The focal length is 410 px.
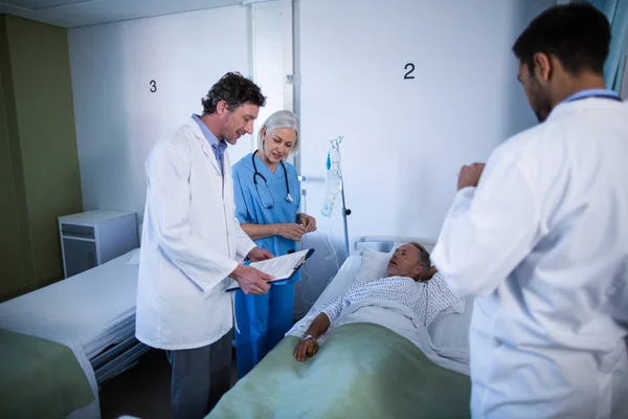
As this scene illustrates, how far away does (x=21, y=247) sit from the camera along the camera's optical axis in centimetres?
334

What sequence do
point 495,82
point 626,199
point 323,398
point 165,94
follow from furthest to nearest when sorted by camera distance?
1. point 165,94
2. point 495,82
3. point 323,398
4. point 626,199

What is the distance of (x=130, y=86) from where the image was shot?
10.7ft

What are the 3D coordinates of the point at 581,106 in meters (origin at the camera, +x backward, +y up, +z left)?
(-0.75, 0.19, -0.49)

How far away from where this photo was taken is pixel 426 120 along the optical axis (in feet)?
8.19

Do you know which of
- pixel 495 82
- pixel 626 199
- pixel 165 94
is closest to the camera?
pixel 626 199

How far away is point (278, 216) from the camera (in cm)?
219

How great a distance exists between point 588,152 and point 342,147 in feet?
6.62

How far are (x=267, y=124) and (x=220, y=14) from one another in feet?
4.04

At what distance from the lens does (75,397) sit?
5.58 ft

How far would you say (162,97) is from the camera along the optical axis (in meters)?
3.16

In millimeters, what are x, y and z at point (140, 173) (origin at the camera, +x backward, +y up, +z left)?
(-3348, 294, 1409)

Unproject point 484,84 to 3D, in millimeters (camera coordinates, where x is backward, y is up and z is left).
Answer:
(-2342, 712, -968)

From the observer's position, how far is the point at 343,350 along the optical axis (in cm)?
140

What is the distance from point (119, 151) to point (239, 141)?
3.73ft

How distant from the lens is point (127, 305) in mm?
2184

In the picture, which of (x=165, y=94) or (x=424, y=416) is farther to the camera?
(x=165, y=94)

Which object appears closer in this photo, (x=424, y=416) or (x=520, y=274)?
(x=520, y=274)

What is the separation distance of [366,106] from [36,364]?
2.15 meters

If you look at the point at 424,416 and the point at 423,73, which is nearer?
the point at 424,416

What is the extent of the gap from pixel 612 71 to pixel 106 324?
7.98ft

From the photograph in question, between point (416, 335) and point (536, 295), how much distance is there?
88 centimetres

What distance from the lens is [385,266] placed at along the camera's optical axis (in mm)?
2262
